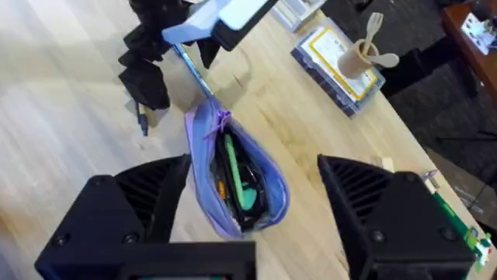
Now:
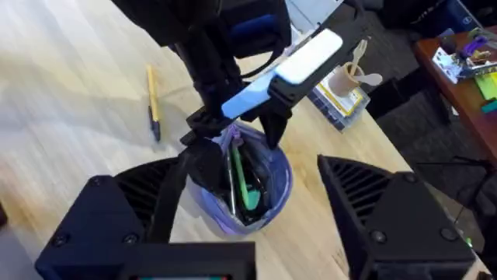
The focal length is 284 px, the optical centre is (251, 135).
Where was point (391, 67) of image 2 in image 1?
[415, 34]
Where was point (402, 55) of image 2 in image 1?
[428, 21]
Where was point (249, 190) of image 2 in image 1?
[245, 188]
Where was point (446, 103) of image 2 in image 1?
[473, 74]
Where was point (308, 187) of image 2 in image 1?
[311, 180]
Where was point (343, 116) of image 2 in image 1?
[353, 101]
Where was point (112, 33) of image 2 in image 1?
[94, 16]
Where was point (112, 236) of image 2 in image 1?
on the gripper
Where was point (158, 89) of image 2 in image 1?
hidden
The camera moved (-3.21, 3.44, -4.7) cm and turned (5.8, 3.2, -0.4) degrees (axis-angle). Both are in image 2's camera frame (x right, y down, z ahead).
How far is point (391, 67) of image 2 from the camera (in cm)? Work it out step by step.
Same point in image 1: (415, 34)
Lens distortion: small
Without the rotation = (415, 34) rotated by (-5.8, -3.2, 0.4) degrees = (391, 69)
Parallax in y = 69 - 67 = 2 px, too small to triangulate
Depth by eye ≈ 266.0 cm
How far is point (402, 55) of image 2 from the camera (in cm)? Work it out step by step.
Same point in image 1: (428, 21)
Lens distortion: small
Without the rotation = (428, 21) rotated by (-5.8, -3.2, 0.4) degrees = (402, 57)
Parallax in y = 57 - 55 = 2 px, too small to triangulate
Depth by eye ≈ 283.4 cm
